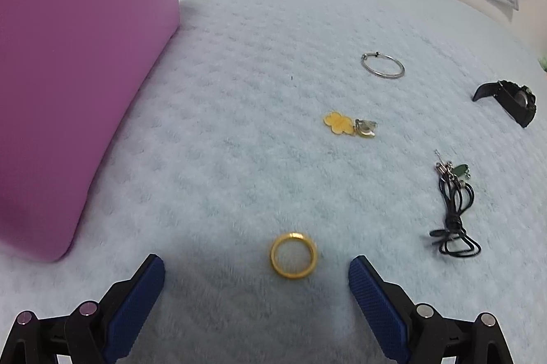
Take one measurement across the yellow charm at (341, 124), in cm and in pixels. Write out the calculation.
Actual size ≈ 2.2 cm
Endpoints: (324, 117), (354, 131)
Size in pixels = √((354 - 324)² + (131 - 117)²) = 33 px
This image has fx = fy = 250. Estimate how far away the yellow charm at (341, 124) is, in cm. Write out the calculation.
Distance = focal length × actual size / size in pixels = 250 × 2.2 / 33 = 16.7 cm
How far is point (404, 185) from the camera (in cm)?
13.5
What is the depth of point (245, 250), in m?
0.12
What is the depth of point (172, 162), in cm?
14.4
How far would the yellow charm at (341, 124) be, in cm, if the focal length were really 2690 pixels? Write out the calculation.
Distance = focal length × actual size / size in pixels = 2690 × 2.2 / 33 = 179.3 cm
